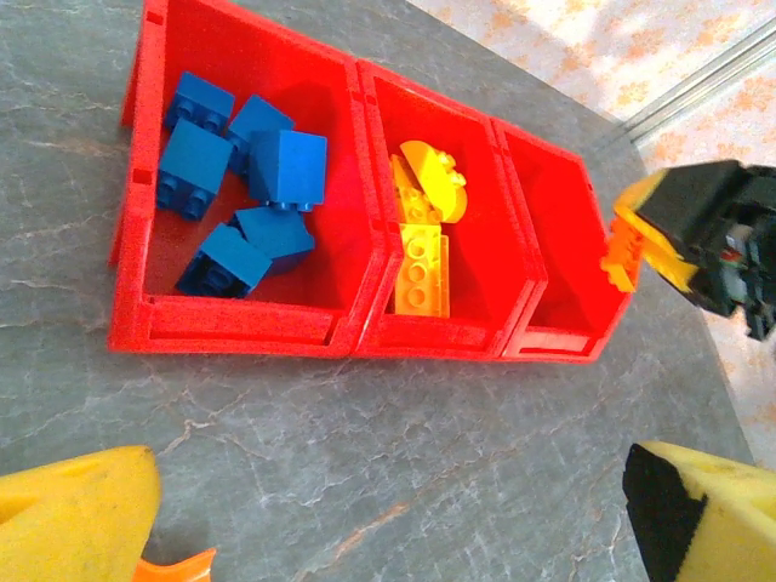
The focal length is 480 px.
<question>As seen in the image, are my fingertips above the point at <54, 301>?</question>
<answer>no</answer>
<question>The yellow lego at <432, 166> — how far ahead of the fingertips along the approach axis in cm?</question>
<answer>26.9 centimetres</answer>
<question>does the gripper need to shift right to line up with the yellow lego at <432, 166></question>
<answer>yes</answer>
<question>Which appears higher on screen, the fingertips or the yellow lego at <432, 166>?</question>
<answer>the yellow lego at <432, 166></answer>
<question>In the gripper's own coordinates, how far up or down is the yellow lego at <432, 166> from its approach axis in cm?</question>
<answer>up: 0.6 centimetres</answer>
